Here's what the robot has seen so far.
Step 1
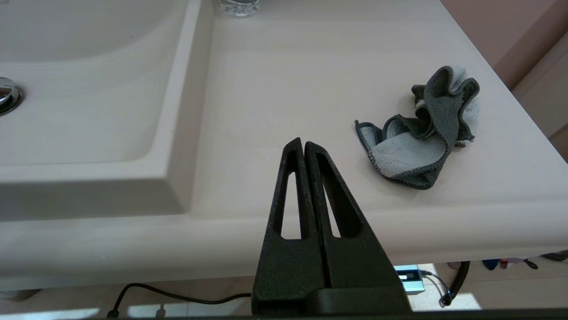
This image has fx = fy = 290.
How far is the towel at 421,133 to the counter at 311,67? Approx. 0.171 m
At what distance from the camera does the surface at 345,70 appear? Approx. 0.371 m
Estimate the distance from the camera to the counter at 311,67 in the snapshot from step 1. Approx. 0.372 m
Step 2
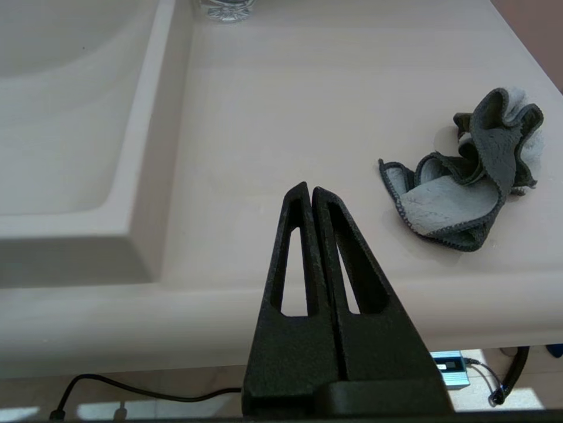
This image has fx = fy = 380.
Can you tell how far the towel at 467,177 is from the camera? Approx. 0.267 m
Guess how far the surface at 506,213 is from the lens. Approx. 0.293 m
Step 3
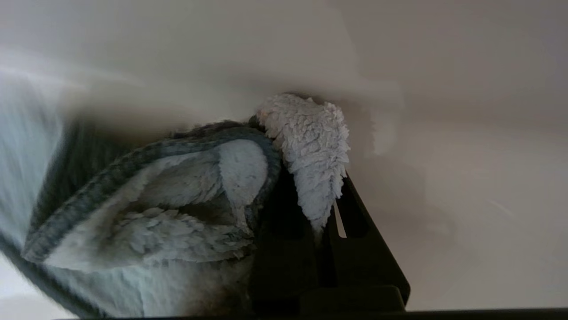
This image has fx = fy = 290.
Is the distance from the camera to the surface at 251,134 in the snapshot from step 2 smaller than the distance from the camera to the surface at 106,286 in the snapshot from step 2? No
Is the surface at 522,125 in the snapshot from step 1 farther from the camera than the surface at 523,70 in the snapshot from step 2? No
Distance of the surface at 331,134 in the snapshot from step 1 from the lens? Approx. 0.310 m
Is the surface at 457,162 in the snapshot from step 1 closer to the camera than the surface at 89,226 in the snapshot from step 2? No
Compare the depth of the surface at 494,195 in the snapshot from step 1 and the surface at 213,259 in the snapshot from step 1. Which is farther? The surface at 494,195 in the snapshot from step 1
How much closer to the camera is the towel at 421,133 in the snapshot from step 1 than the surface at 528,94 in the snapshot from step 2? 0.109 m
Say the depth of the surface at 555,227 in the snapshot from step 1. Approx. 0.262 m
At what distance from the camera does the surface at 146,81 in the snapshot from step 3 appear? Approx. 0.121 m
